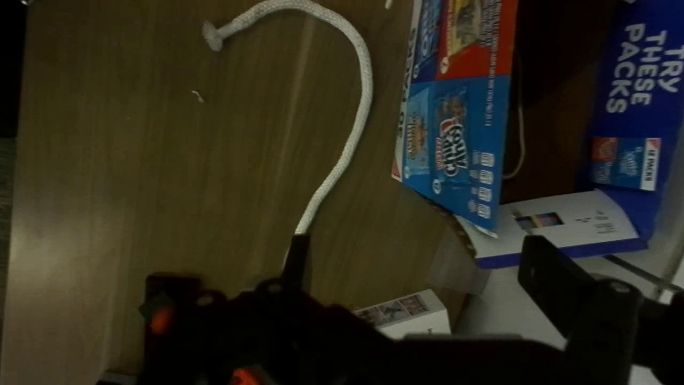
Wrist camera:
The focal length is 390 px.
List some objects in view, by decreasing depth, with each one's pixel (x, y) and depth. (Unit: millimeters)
- small white box: [422, 312]; 536 mm
- blue snack box: [640, 91]; 343 mm
- blue snack box: [459, 67]; 335 mm

